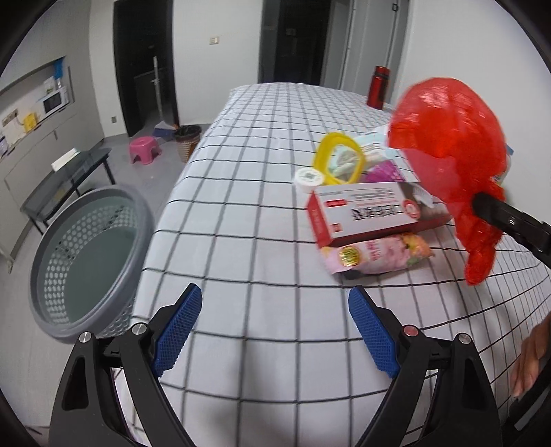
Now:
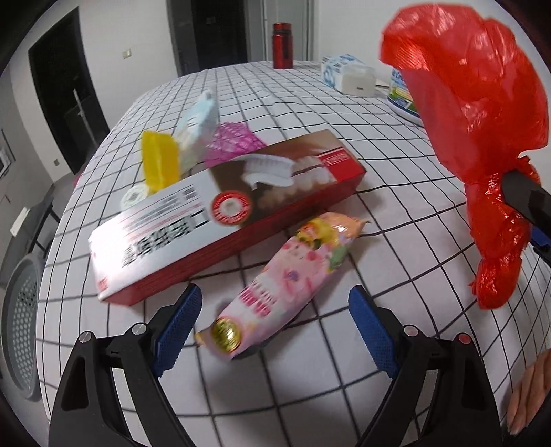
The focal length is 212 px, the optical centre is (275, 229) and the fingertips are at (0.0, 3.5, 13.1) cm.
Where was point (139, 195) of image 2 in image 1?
[316, 177]
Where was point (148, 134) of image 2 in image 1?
[331, 135]
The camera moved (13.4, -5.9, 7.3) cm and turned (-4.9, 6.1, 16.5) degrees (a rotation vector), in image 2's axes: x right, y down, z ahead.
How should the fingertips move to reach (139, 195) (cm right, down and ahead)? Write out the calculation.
Match in image 1: (316, 177)
Lens distortion: too large to triangulate
Estimated depth ≈ 17.4 cm
Right of the camera ≈ -13.3 cm
Down from the camera ≈ -3.4 cm
Offset = (right, down, depth) − fingertips = (-13.3, -3.4, 17.4) − (0.0, 3.5, 13.1) = (-13.3, -6.9, 4.3) cm
Between the fingers? no
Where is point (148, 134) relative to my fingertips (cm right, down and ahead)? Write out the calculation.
Match in image 1: (331, 135)
Lens distortion: too large to triangulate
Estimated depth ≈ 15.9 cm
Right of the camera ≈ -12.0 cm
Down from the camera ≈ -9.0 cm
Offset = (right, down, depth) − fingertips = (-12.0, -9.0, 15.9) − (0.0, 3.5, 13.1) = (-12.0, -12.5, 2.8) cm
Between the fingers? no
